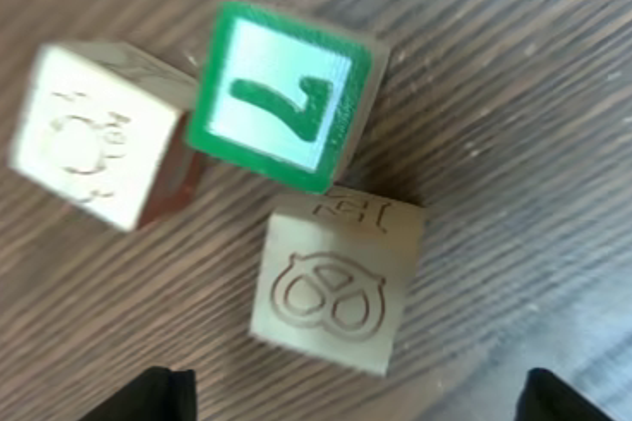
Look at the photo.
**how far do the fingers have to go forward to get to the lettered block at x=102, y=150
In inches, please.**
Counting only the direction the gripper points, the lettered block at x=102, y=150 is ahead of the jaw tips by 1.4 in.

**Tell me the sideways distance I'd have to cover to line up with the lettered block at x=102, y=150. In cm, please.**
The lateral move that lines the hand up with the lettered block at x=102, y=150 is 4.7 cm left.

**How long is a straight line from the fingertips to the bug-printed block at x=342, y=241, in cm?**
The bug-printed block at x=342, y=241 sits 3.0 cm from the gripper's fingertips.

